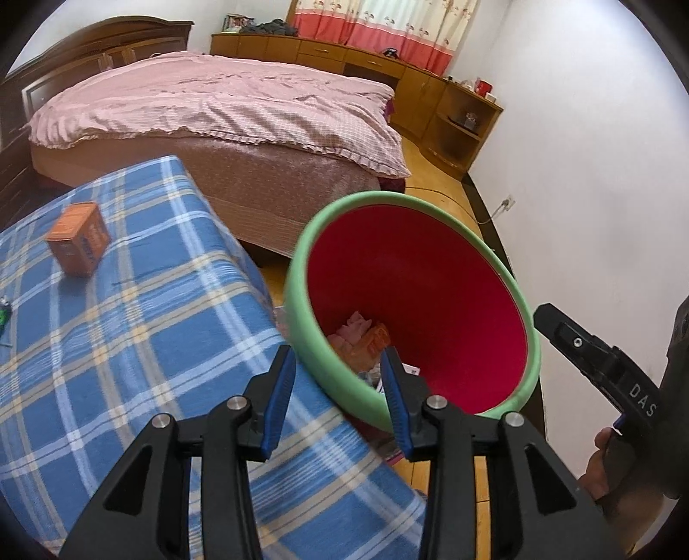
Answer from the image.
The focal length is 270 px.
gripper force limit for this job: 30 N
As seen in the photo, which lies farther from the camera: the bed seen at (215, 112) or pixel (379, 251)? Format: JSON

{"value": "bed seen at (215, 112)"}

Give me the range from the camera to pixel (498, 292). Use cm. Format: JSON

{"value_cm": 26.5}

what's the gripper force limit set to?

the gripper force limit is 30 N.

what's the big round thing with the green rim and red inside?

it's a bin with some rubbish in it.

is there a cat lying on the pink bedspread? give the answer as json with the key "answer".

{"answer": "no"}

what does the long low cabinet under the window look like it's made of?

brown wood

